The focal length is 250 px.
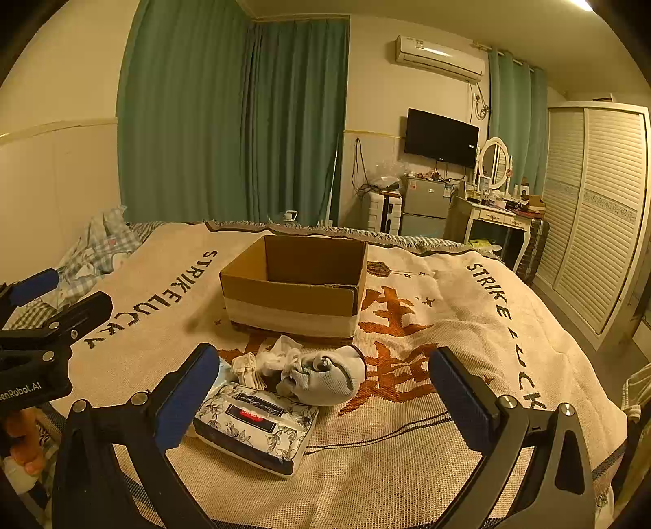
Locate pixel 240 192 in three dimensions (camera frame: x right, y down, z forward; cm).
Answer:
(-78.5, -73.5, 211.7)

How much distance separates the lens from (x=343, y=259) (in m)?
0.508

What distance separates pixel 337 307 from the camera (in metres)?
0.347

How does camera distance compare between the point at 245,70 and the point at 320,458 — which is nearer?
the point at 320,458

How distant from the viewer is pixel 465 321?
369 millimetres

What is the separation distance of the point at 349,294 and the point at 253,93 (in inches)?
91.69

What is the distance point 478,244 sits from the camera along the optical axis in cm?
190.5

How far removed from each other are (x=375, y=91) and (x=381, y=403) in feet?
7.699

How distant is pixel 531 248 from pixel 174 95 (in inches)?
118.51

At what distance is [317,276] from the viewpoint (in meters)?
0.530

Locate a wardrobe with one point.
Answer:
[590, 211]

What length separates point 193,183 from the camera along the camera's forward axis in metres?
1.364

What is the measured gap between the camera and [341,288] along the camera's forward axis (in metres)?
0.334

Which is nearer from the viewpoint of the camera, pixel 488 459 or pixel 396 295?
pixel 488 459

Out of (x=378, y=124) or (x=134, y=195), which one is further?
(x=378, y=124)

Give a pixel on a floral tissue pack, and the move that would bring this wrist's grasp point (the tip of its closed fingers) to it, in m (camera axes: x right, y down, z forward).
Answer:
[256, 427], offset (-0.066, 0.109, 0.067)

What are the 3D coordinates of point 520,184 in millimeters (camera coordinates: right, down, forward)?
(1928, -880, 1819)

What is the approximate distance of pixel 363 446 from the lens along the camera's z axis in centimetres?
20.9

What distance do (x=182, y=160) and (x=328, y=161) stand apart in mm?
1339
